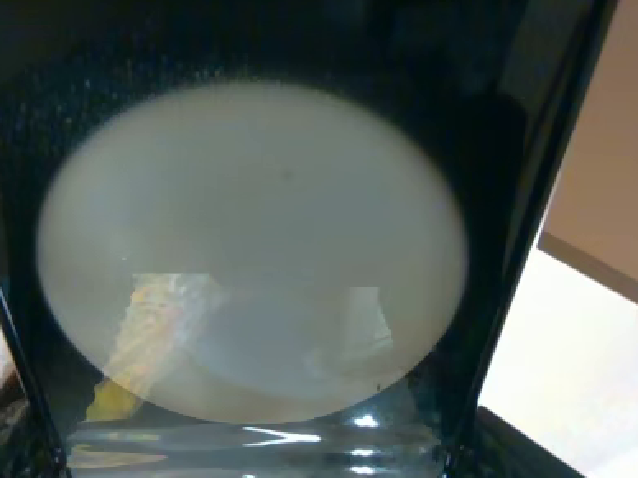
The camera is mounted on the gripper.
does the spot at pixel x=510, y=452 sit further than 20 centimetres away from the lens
No.
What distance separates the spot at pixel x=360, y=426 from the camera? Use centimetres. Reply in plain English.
I'd estimate 9.0 centimetres.
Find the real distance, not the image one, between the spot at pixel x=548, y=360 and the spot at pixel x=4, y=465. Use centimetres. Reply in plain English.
They're about 297.7 centimetres apart.
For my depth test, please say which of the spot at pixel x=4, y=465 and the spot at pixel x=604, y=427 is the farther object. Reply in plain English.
The spot at pixel x=604, y=427 is farther.
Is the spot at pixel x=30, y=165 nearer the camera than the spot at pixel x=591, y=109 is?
Yes.
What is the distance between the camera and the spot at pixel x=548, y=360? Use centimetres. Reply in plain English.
It's about 275.0 centimetres away.
